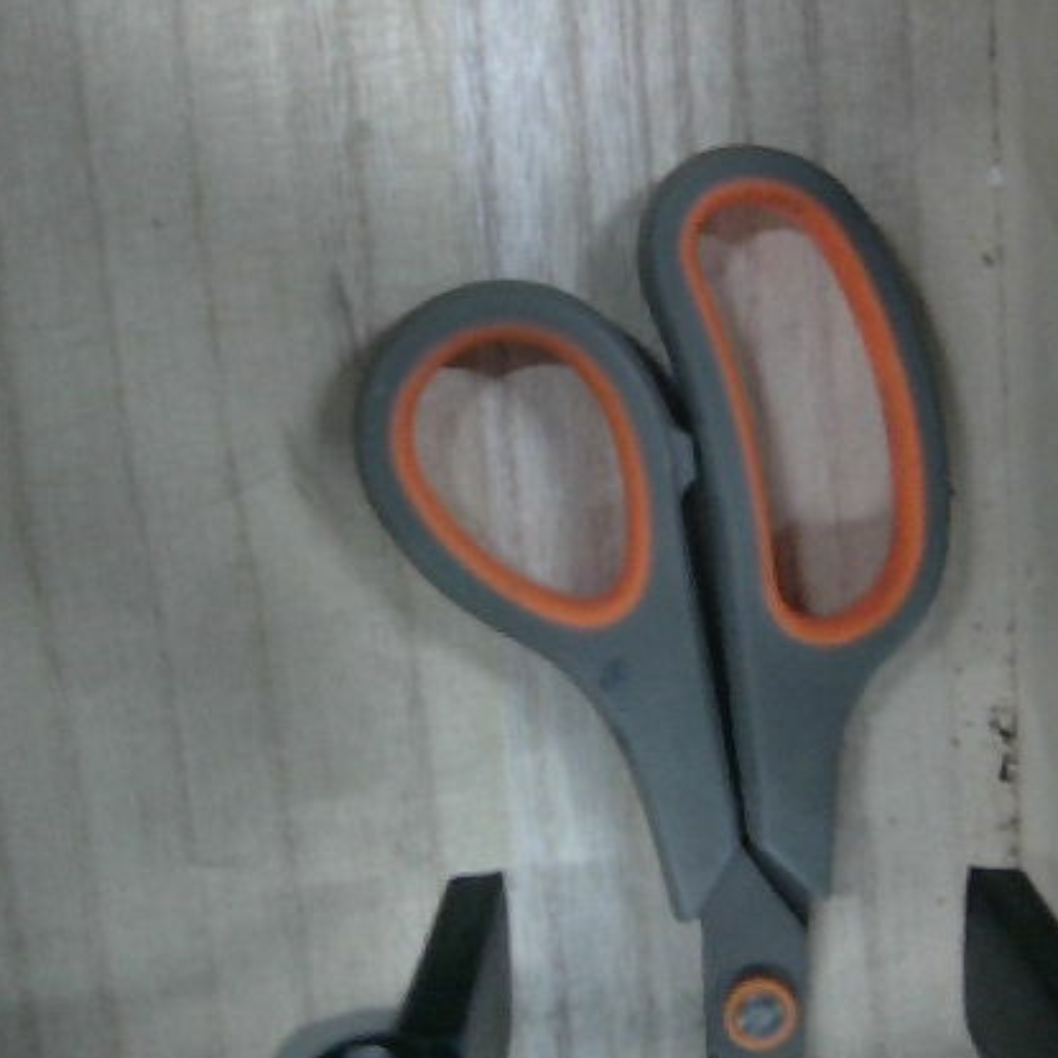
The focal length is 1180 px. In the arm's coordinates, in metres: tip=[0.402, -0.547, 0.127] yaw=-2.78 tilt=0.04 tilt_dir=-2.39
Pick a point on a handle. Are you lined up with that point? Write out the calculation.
Handle: at (796, 664)
Spot straight below the gripper: (729, 917)
Error right in the image ≈ 0.010 m
Error up in the image ≈ 0.037 m
Image right, in the arm's axes = (cos(yaw), sin(yaw)) = (cos(-2.78), sin(-2.78)) = (-0.935, -0.354)
Image up, in the arm's axes = (-sin(yaw), cos(yaw)) = (0.354, -0.935)
Move = error right × image right + error up × image up = 0.010 × (-0.935, -0.354) + 0.037 × (0.354, -0.935) = (0.004, -0.038) m
Target = tip + move = (0.402, -0.547) + (0.004, -0.038) = (0.406, -0.585) m
Distance to move = √(0.004² + (-0.038)²) = 0.038 m
Lined up (within 0.02 m)? 0.038 ≥ 0.02, so no
